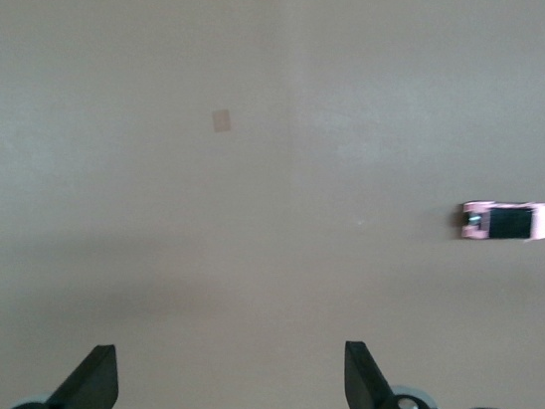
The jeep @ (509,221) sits 57.2 cm from the camera.
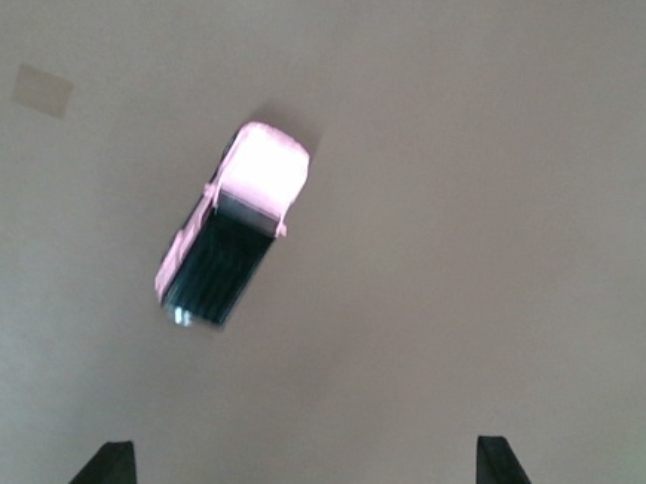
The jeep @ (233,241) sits 34.5 cm from the camera.
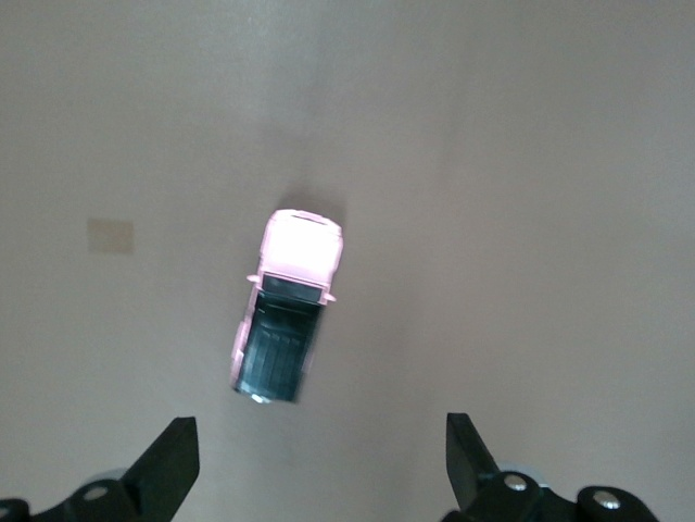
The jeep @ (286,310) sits 26.9 cm from the camera.
